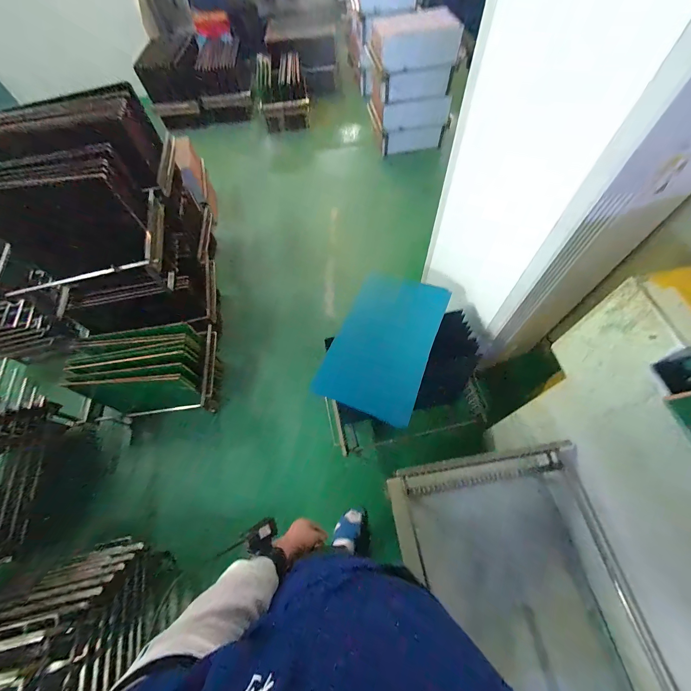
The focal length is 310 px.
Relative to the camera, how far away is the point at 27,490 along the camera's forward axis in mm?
1207

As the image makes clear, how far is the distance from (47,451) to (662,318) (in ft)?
6.417

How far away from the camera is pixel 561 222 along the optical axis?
796mm

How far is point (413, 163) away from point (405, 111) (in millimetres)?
337

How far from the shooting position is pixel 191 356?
1370mm

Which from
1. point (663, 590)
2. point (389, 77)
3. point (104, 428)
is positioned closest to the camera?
point (663, 590)

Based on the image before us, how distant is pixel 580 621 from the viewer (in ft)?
2.455

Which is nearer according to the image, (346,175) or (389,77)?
(389,77)

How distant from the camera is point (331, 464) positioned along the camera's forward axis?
1.401 m

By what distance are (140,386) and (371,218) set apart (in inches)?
77.25

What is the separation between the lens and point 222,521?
140.9 cm

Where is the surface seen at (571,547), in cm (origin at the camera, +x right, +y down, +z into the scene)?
(60.3, 53.7, 82.2)

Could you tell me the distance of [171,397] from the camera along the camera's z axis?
156.7 centimetres

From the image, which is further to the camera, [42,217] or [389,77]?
[389,77]

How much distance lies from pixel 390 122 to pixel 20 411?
2680 millimetres

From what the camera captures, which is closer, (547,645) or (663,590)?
(663,590)

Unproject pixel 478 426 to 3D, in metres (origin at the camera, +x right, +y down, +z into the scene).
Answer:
(0.574, 0.350, 1.332)

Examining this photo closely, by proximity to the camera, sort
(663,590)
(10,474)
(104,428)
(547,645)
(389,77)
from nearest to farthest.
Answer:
(663,590) → (547,645) → (10,474) → (104,428) → (389,77)

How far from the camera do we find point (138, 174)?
1301mm

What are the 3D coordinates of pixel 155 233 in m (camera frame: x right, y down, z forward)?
(-0.820, -0.483, 1.335)

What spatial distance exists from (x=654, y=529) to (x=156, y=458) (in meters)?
1.767

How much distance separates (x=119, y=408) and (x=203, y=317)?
0.564 meters

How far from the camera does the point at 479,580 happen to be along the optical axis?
2.644 ft
